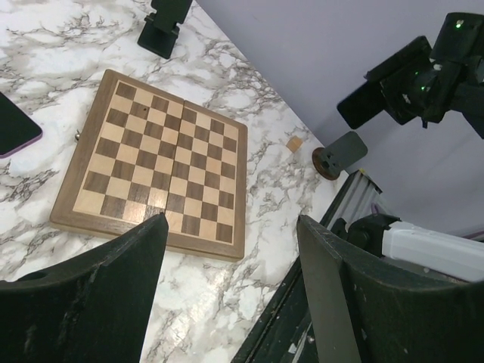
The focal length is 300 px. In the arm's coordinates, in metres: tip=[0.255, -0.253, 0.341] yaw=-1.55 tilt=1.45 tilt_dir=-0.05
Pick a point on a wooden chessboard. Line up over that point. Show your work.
Wooden chessboard: pixel (155, 153)
Where the gripper would land: (117, 311)
Gap right in the picture ≈ 0.004 m
Gap up in the picture ≈ 0.241 m
Picture right, in the arm's axes = (cos(yaw), sin(yaw)) = (cos(-1.55), sin(-1.55)) = (0.021, -1.000)
Picture up, in the arm's axes = (-sin(yaw), cos(yaw)) = (1.000, 0.021)
Move = gap right × picture right + gap up × picture up = 0.004 × (0.021, -1.000) + 0.241 × (1.000, 0.021) = (0.241, 0.001) m
Goal = tip + move = (0.255, -0.253) + (0.241, 0.001) = (0.496, -0.252) m
Length of the move = √(0.241² + 0.001²) = 0.241 m
Lined up to begin with (within 0.02 m)? 0.241 ≥ 0.02, so no
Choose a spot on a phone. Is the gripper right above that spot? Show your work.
Phone: pixel (19, 131)
Where the gripper would land: (117, 311)
Gap right in the picture ≈ -0.182 m
Gap up in the picture ≈ 0.218 m
Picture right, in the arm's axes = (cos(yaw), sin(yaw)) = (cos(-1.55), sin(-1.55)) = (0.021, -1.000)
Picture up, in the arm's axes = (-sin(yaw), cos(yaw)) = (1.000, 0.021)
Move = gap right × picture right + gap up × picture up = -0.182 × (0.021, -1.000) + 0.218 × (1.000, 0.021) = (0.214, 0.187) m
Goal = tip + move = (0.255, -0.253) + (0.214, 0.187) = (0.469, -0.066) m
Length of the move = √(0.214² + 0.187²) = 0.284 m
Lined up (within 0.02 m)? 0.284 ≥ 0.02, so no
